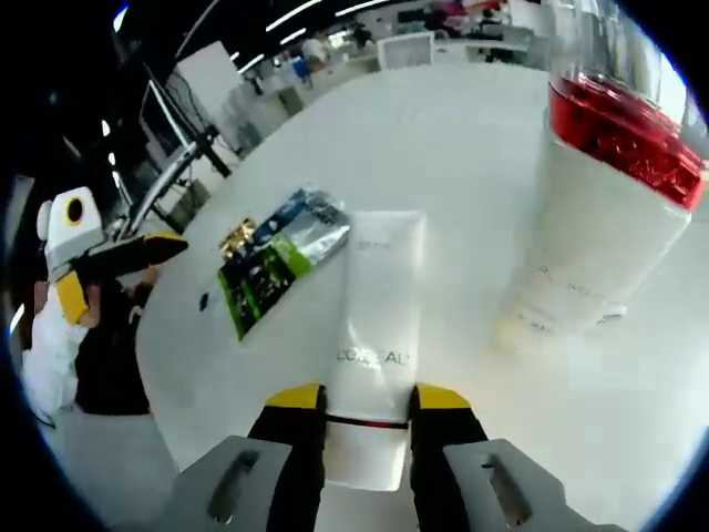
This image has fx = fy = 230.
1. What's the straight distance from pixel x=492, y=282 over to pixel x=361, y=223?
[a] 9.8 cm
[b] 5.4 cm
[a]
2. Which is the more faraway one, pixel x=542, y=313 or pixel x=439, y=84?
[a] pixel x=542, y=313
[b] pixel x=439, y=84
[b]
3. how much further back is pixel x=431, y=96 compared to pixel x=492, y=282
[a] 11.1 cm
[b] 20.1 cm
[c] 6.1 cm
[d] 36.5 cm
[b]
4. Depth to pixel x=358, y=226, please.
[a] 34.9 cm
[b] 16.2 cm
[b]
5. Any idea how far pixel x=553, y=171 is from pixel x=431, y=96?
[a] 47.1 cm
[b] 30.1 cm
[b]
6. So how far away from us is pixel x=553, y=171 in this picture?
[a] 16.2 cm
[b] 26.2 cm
[a]
